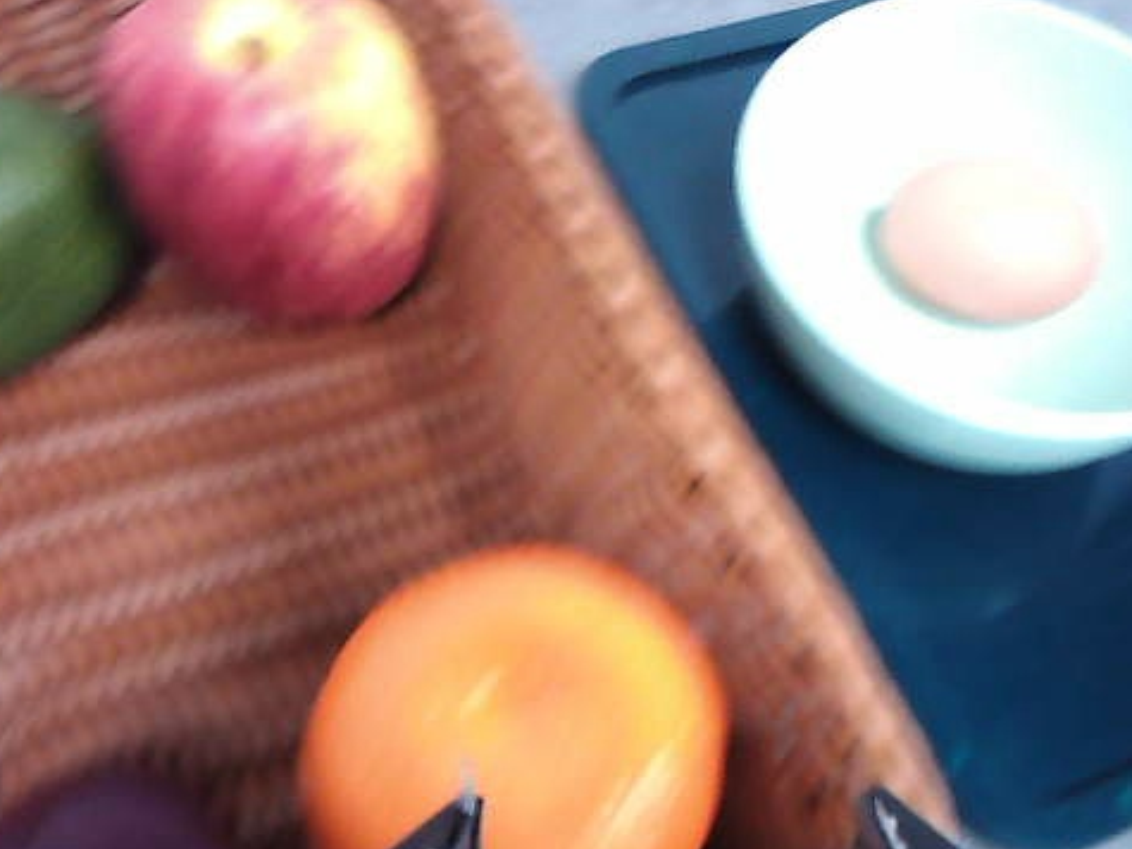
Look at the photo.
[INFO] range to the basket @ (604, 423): 24.1 centimetres.
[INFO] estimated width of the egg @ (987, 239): 6.4 centimetres.
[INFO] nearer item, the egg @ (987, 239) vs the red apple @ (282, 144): The red apple.
